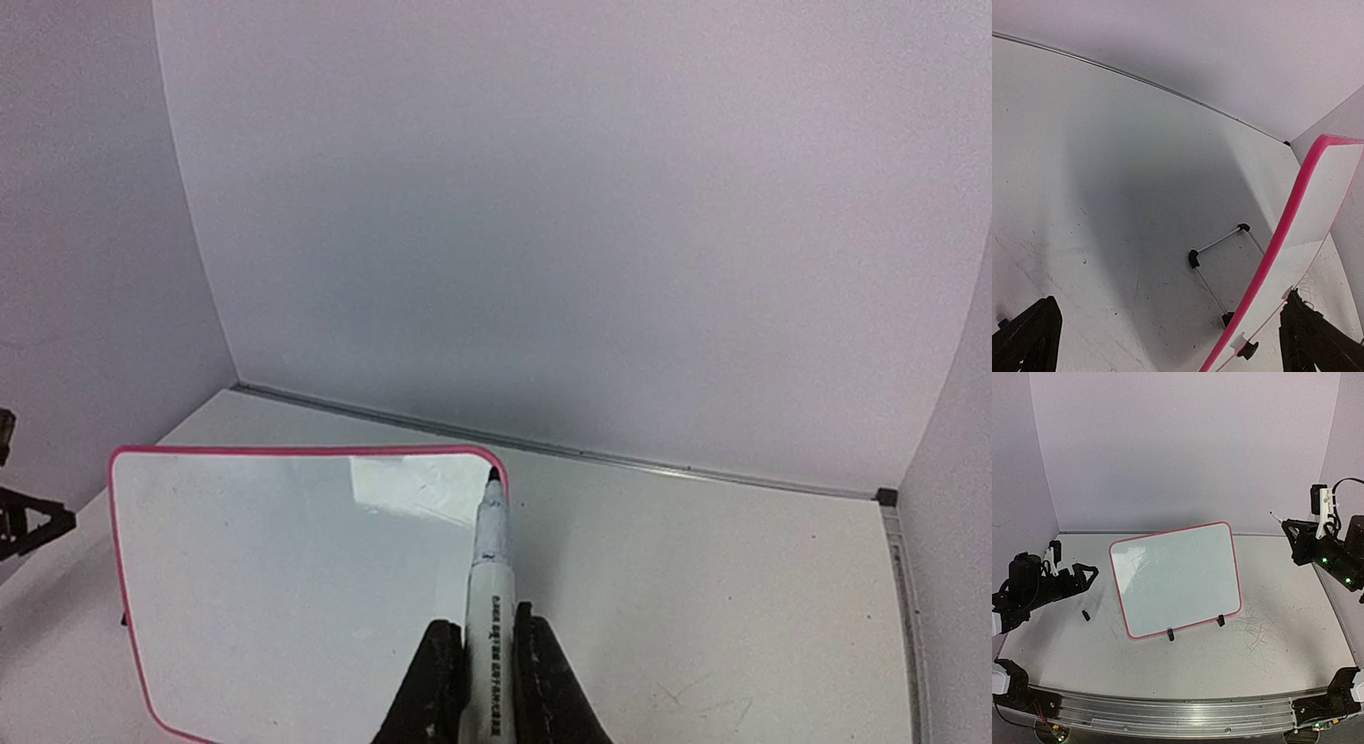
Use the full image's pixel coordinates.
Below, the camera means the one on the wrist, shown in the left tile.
The white marker at x=490, y=572 or the spot at pixel x=80, y=458: which one is farther away from the camera?
The spot at pixel x=80, y=458.
i need the depth for the spot at pixel x=68, y=482
Write numbers in words.
Six hundred fifty-eight millimetres.
Estimate depth: the spot at pixel x=384, y=512. Write numbers in words.
Three hundred forty-nine millimetres.
Quick one: depth of the spot at pixel x=862, y=218? Write numbers in words.
Four hundred forty-four millimetres.
Please determine how far apart the white marker at x=490, y=572 and the spot at pixel x=829, y=165 are. Write numbers in words.
Five hundred thirty-eight millimetres.
Give me the depth of the spot at pixel x=399, y=396. Write numbers in words.
Eight hundred thirty-five millimetres.
Seen from the camera, which is farther off, the spot at pixel x=128, y=331 or the spot at pixel x=829, y=165?
The spot at pixel x=128, y=331.
Distance from the spot at pixel x=384, y=512 to the spot at pixel x=128, y=331? Write numbers in words.
Six hundred seventy-six millimetres.
